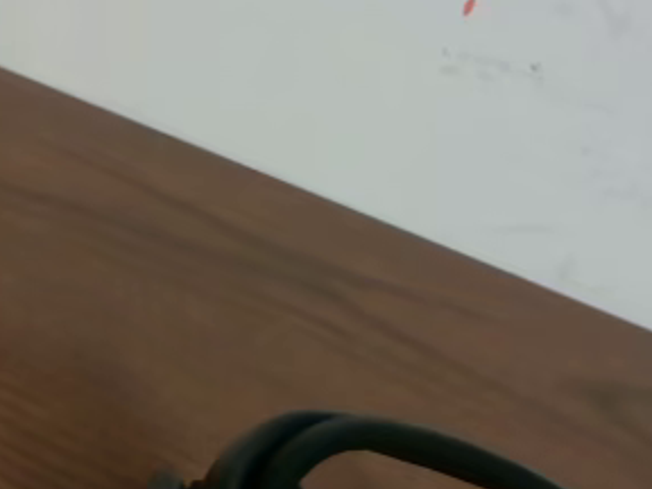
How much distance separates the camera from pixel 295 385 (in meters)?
0.404

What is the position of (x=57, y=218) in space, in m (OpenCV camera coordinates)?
(-0.170, -0.017, 0.448)

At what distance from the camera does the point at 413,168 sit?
1.771ft

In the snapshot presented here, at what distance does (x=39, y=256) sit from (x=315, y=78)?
8.96 inches

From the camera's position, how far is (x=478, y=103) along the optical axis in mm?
507

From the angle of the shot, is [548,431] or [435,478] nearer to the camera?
[435,478]

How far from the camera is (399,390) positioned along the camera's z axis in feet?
1.414

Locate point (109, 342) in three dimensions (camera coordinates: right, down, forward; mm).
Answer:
(-116, 53, 383)

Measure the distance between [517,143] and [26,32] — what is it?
371 millimetres

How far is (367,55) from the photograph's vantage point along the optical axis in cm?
50.4

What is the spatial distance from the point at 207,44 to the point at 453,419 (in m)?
0.304

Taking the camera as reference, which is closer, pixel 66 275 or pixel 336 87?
pixel 66 275

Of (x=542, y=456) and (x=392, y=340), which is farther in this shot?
(x=392, y=340)

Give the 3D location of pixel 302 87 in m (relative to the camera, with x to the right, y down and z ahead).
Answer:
(-0.018, -0.111, 0.525)

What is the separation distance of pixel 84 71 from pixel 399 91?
0.240 m

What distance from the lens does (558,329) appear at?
534 millimetres

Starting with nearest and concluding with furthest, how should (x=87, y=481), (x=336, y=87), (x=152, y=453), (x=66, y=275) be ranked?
(x=87, y=481) → (x=152, y=453) → (x=66, y=275) → (x=336, y=87)

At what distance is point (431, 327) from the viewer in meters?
0.488

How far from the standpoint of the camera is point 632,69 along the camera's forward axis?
479 mm

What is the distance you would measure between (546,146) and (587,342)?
13.8cm

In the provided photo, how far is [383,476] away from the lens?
37.6cm

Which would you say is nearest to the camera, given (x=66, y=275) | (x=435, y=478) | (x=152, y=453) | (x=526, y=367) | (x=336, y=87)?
(x=152, y=453)

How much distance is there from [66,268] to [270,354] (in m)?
0.129
